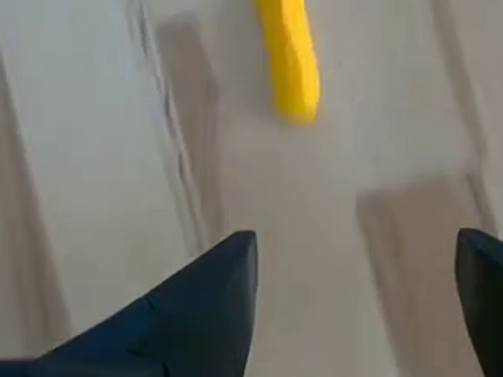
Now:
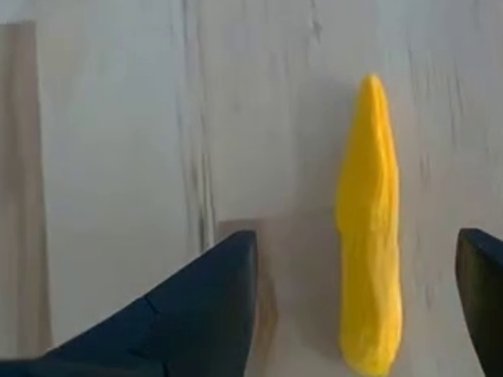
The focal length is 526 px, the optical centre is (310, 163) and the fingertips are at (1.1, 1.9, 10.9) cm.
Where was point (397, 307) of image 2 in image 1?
[312, 59]
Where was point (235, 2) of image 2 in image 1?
out of view
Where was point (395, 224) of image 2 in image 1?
out of view
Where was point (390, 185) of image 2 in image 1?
out of view
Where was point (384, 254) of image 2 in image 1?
[296, 20]
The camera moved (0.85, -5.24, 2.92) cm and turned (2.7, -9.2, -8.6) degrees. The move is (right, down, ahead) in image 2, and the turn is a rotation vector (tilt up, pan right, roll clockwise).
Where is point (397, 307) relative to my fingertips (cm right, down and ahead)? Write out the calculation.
Same point in image 1: (312, 59)
Lens distortion: small
Corrected for the turn = (312, 59) rotated by (-2.7, 9.2, 8.6) degrees = (410, 91)
Disparity in y = 91 - 307 = -216 px
Pixels from centre = 91 - 163 = -72 px
Depth = (focal length * move down - pixels from centre * move ahead) / disparity = (526 * (-5.24) - (-72) * 2.92) / (-216) = (-2756.24 - (-210.24)) / (-216) = -2546 / (-216) = 11.8 cm
Right of the camera = (x - centre x) * depth / focal length = (397 - 310) * 11.8 / 526 = 2.0 cm
Down from the camera = (y - centre y) * depth / focal length = (307 - 163) * 11.8 / 526 = 3.2 cm
Offset = (right, down, depth) - fingertips = (2.0, 3.2, 11.8) - (1.1, 1.9, 10.9) = (0.9, 1.3, 0.9) cm
Between the fingers? maybe
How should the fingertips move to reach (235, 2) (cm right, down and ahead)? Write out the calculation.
Same point in image 1: out of view, so can't triangulate
Depth by eye: about 13.2 cm
Right of the camera = (x - centre x) * depth / focal length = (235 - 310) * 13.2 / 526 = -1.9 cm
Down from the camera = (y - centre y) * depth / focal length = (2 - 163) * 13.2 / 526 = -4.0 cm
Offset = (right, down, depth) - fingertips = (-1.9, -4.0, 13.2) - (1.1, 1.9, 10.9) = (-3.0, -5.9, 2.3) cm
Between the fingers? no
